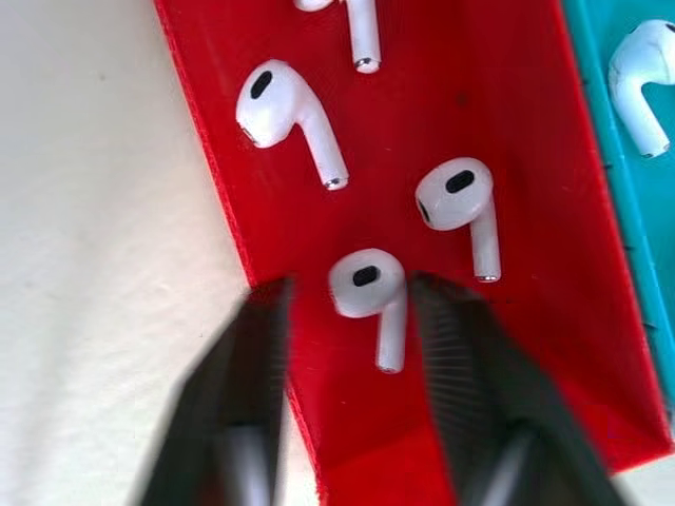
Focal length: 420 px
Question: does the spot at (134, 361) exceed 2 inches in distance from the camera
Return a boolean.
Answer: True

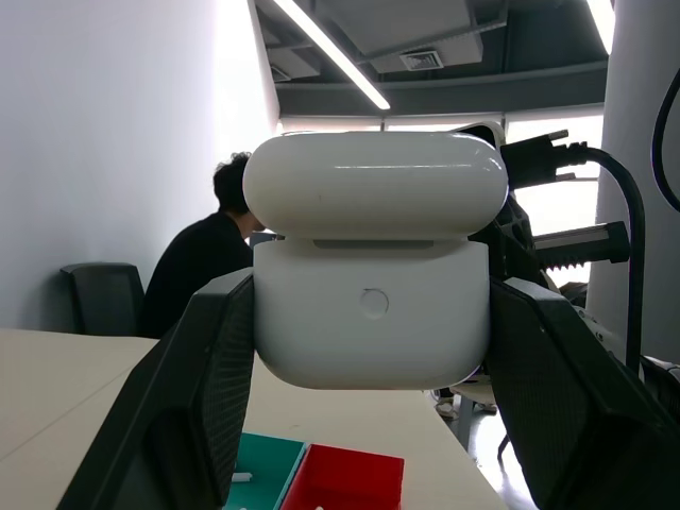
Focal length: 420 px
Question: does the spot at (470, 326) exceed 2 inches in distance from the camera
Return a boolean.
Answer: True

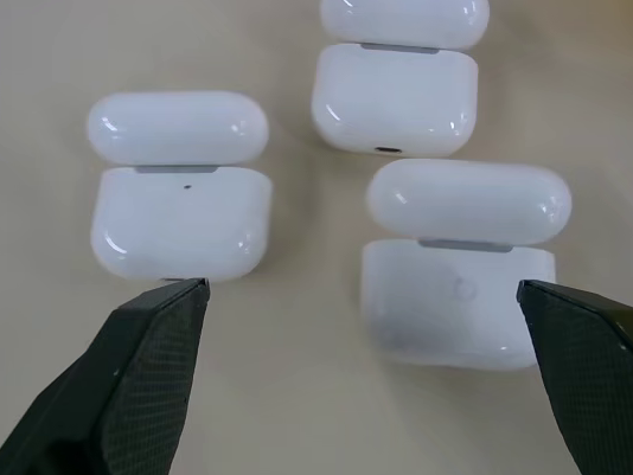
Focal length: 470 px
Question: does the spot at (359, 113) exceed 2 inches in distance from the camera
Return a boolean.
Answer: True

